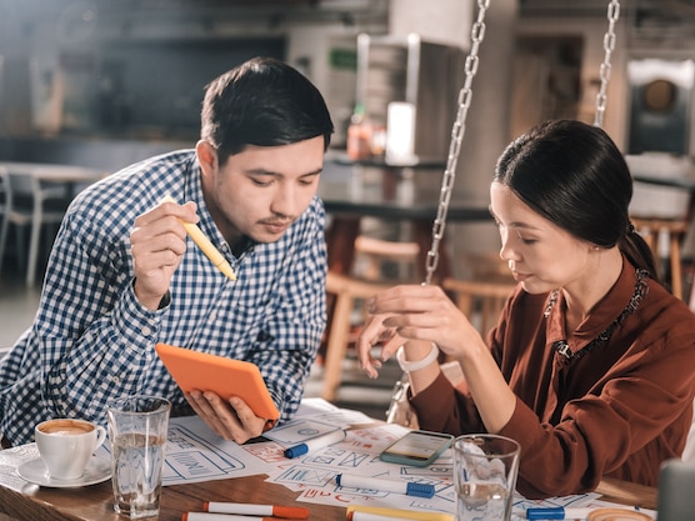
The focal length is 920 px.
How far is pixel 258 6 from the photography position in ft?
38.4

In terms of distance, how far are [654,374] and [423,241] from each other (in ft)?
12.1

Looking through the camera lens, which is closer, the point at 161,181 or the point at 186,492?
the point at 186,492

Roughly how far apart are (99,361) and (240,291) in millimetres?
386

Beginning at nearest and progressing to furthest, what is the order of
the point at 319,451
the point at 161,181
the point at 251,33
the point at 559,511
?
the point at 559,511 → the point at 319,451 → the point at 161,181 → the point at 251,33

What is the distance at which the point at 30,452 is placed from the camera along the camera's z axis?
1582mm

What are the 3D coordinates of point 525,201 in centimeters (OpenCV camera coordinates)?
(33, -11, 169)

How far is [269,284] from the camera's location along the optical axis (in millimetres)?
2132

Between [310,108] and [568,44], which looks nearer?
[310,108]

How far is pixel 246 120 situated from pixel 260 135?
5 centimetres

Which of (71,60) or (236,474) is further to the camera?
(71,60)

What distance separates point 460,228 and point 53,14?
23.7 ft

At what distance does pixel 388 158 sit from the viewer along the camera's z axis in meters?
7.71

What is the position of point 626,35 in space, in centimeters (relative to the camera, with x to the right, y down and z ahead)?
(350, -282, 1157)

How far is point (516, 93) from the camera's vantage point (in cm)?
1301

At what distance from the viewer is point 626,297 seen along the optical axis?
1.76 metres

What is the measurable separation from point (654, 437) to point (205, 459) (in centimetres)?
82

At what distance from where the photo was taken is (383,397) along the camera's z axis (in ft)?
16.5

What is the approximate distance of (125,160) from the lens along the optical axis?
10170 mm

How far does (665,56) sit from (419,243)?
741cm

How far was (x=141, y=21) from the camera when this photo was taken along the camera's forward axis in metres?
13.5

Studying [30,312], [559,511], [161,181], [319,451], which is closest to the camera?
[559,511]

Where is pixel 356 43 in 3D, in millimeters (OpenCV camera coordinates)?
(114, -2645, 11227)
